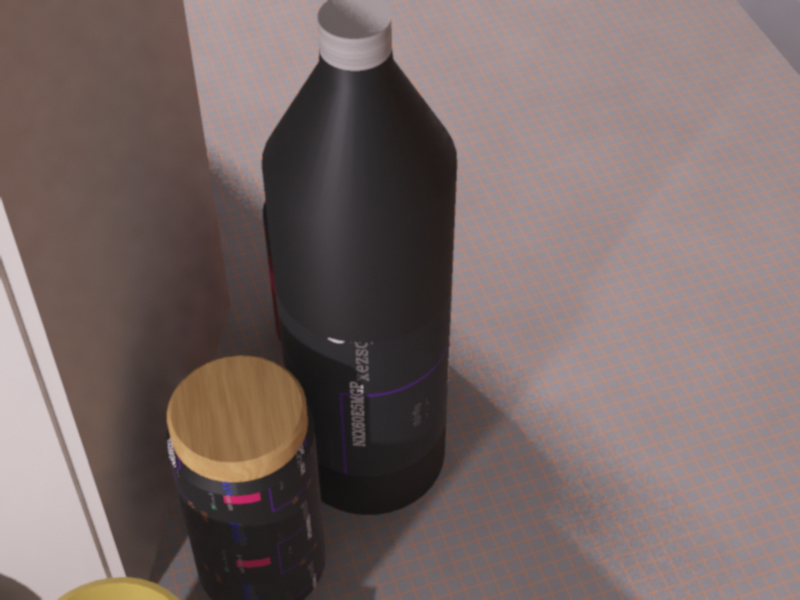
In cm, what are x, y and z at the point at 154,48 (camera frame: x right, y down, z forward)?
(-11.6, -11.9, 61.6)

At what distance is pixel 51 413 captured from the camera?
554 mm

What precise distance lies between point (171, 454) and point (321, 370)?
8.4 cm

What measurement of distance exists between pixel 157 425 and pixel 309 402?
0.283 ft

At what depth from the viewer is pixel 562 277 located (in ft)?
2.79

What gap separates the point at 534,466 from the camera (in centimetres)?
75.4

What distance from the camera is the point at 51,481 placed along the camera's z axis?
0.59 meters

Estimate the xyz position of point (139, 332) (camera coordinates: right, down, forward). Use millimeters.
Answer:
(-128, 16, 641)

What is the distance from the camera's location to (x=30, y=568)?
66.3cm

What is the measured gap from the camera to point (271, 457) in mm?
588

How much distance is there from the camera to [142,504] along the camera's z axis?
0.68 m

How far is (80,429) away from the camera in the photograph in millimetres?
568

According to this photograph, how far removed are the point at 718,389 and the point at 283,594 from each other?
29.5cm

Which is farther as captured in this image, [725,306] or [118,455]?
[725,306]

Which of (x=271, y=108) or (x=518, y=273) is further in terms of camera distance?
(x=271, y=108)

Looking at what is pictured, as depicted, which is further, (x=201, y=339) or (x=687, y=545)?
(x=201, y=339)

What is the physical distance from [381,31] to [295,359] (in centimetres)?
19.6
